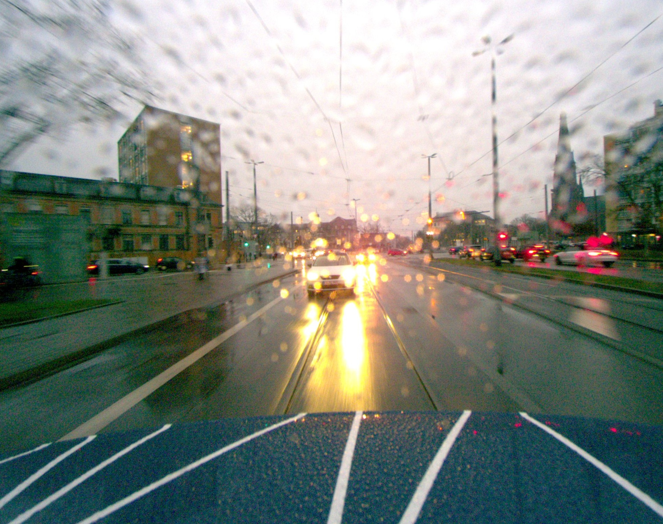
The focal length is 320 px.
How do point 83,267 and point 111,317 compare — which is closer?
point 111,317

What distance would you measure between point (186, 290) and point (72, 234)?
11.8 m

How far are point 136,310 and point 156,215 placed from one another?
54.4 metres

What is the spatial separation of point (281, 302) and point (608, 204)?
250 ft

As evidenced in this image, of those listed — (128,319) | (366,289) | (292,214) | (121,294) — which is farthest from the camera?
(292,214)

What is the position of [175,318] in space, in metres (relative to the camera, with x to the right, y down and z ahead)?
(-3.90, 1.43, 8.57)

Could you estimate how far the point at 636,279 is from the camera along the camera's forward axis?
40.8ft

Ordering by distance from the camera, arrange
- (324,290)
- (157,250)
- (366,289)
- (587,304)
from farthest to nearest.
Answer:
(157,250), (366,289), (324,290), (587,304)

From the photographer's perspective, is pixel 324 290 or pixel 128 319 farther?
pixel 324 290

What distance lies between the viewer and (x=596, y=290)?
9.78 metres

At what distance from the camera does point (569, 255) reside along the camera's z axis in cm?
2070

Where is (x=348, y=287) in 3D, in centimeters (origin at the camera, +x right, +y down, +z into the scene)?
(65, 86, 1100)

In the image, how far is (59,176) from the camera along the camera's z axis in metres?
52.4

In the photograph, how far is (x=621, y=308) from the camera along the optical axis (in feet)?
23.4

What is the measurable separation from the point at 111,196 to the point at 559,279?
2414 inches

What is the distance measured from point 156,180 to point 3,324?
84.8 meters

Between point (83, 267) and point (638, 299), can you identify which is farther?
point (83, 267)

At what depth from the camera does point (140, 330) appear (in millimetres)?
7552

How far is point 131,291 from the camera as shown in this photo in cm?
1546

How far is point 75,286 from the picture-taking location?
19.3 m

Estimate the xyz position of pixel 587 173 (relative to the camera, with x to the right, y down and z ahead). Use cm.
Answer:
(3990, -1368, 4568)

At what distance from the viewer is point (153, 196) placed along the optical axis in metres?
58.7

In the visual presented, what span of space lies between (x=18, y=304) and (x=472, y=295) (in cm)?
1668
